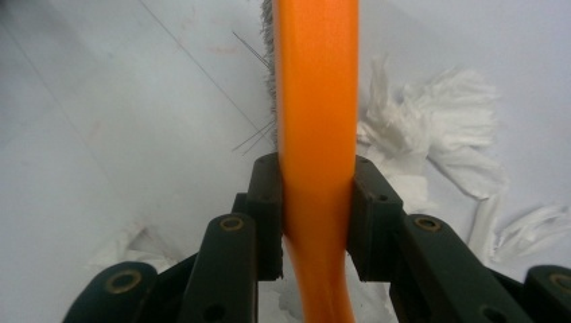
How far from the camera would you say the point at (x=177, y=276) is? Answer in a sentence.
Judging by eye, the point at (x=177, y=276) is 66 mm from the camera.
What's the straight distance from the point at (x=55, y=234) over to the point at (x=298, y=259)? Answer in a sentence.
The 3D distance between the point at (x=55, y=234) and the point at (x=298, y=259) comes to 172 mm.
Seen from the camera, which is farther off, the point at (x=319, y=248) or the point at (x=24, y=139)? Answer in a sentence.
For the point at (x=319, y=248) versus the point at (x=24, y=139), the deeper object is the point at (x=24, y=139).
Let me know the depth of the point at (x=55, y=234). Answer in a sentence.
Looking through the camera, the point at (x=55, y=234) is about 182 mm away.
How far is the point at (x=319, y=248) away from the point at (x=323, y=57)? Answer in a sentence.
The vector from the point at (x=319, y=248) to the point at (x=323, y=57) has a length of 56 mm.
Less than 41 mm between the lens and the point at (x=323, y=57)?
No.
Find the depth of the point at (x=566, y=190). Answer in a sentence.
The point at (x=566, y=190) appears at a camera distance of 148 mm.
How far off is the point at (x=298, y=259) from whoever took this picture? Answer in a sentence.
The point at (x=298, y=259) has a depth from the camera of 93 mm.
